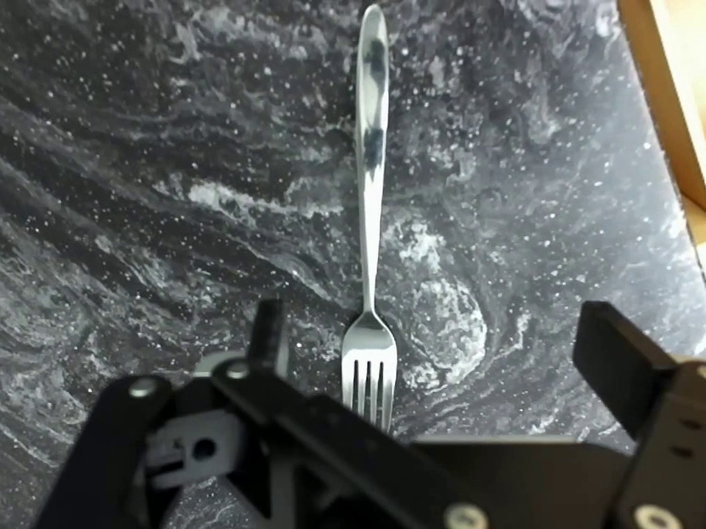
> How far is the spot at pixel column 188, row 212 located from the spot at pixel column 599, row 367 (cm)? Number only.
17.5
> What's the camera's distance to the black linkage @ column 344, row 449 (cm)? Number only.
8.5
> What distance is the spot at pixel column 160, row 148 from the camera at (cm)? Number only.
22.6
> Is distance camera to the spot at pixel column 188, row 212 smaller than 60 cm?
Yep.
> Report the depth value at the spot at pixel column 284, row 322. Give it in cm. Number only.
14.2
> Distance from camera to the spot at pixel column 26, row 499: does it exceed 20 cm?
Yep.
